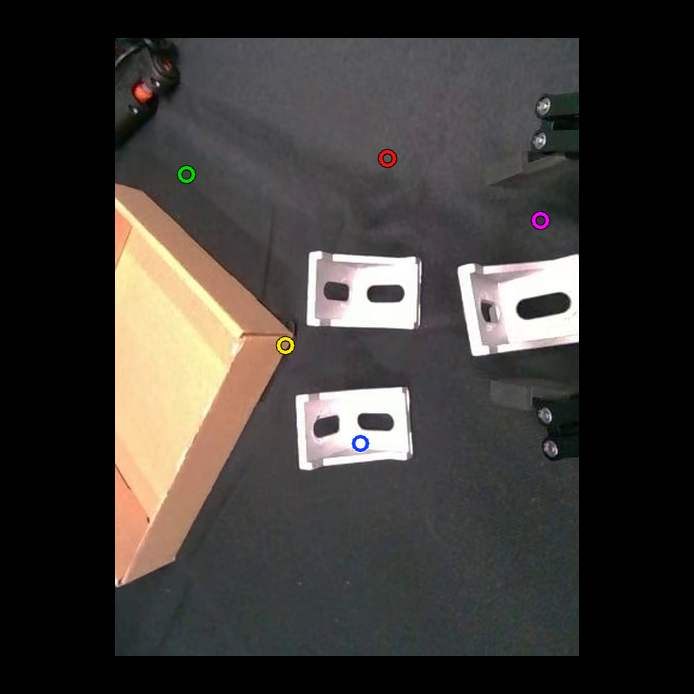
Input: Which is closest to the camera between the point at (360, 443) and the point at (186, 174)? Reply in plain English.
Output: The point at (360, 443), by the look of it.
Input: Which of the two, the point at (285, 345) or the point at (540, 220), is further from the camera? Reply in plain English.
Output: The point at (285, 345) is further away.
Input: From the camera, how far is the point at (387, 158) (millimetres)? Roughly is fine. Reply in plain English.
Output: It's about 247 millimeters away.
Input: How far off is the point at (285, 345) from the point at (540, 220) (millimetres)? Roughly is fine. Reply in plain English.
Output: Close to 155 millimeters.
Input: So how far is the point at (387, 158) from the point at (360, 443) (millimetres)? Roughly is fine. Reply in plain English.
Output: Best guess: 152 millimeters.
